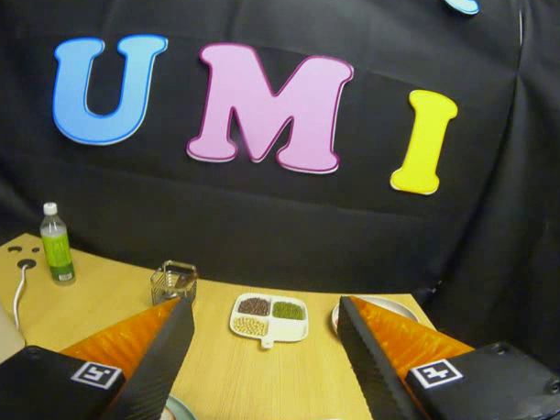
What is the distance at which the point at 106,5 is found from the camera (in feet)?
1.653

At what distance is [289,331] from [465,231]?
0.668m

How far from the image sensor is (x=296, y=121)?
2.176 feet

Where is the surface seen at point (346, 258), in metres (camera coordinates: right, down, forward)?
(0.183, 0.154, 0.806)

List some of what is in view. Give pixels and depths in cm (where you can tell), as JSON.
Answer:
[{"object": "small wire basket", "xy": [174, 281]}, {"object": "wooden table", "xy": [227, 381], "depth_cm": 41.5}, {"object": "green-labelled bottle", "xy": [56, 244], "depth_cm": 51.1}]

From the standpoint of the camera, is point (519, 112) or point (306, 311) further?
point (519, 112)

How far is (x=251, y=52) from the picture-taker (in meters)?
0.596

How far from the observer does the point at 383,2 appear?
570 mm

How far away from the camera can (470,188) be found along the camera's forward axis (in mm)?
783

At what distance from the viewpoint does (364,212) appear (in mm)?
764

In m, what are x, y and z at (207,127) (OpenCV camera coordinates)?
(-0.167, -0.214, 0.653)

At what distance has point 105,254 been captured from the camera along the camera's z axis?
2.445 feet

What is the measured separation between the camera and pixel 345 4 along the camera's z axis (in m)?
0.568

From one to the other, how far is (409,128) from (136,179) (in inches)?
27.88

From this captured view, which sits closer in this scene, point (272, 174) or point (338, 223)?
point (272, 174)

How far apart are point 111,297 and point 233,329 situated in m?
0.285

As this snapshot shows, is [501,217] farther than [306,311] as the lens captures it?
Yes

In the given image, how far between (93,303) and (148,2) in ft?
2.722
